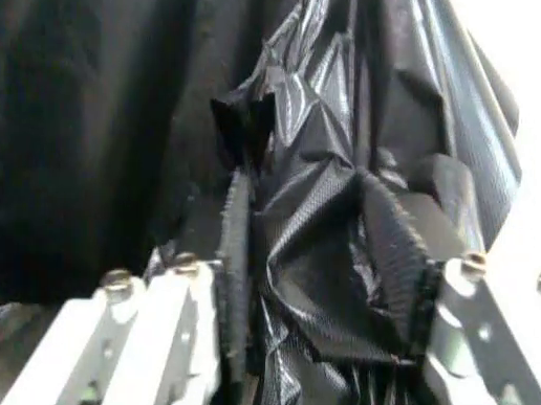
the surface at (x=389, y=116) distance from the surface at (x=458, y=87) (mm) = 27
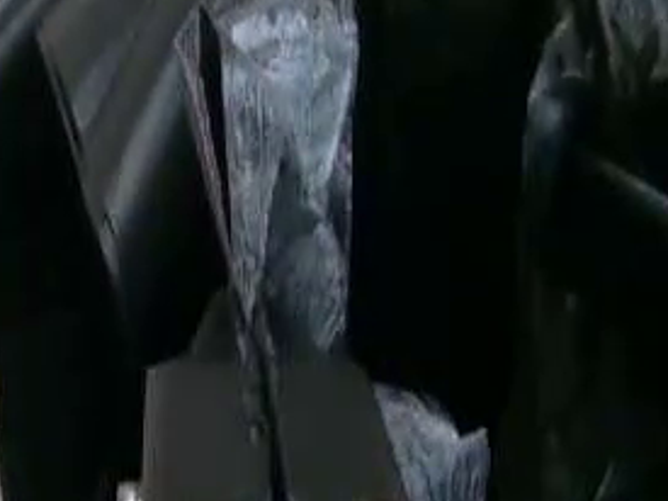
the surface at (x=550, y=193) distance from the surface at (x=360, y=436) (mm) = 114
